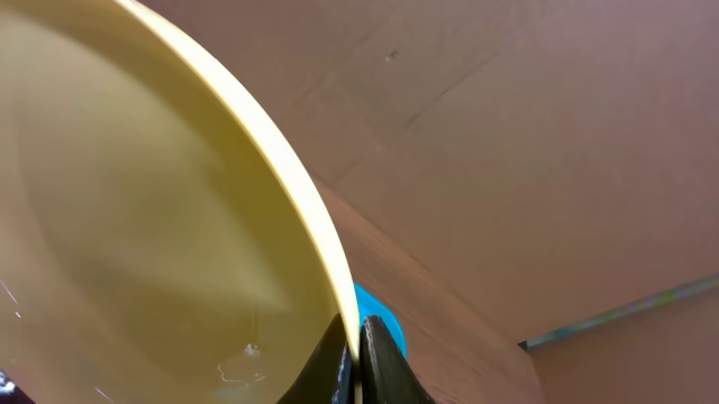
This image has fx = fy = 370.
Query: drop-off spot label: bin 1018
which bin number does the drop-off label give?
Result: the label says bin 1018.
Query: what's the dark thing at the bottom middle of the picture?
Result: the gripper's black fingers
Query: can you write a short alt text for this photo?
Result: a black gripper at the rim of a large pale yellow plate-like object, with a bit of something blue behind it and a brownish surface around.
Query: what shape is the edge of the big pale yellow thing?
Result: its edge is a smooth curve, like part of a circle or oval.
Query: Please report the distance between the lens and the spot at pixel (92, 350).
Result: 14.9 cm
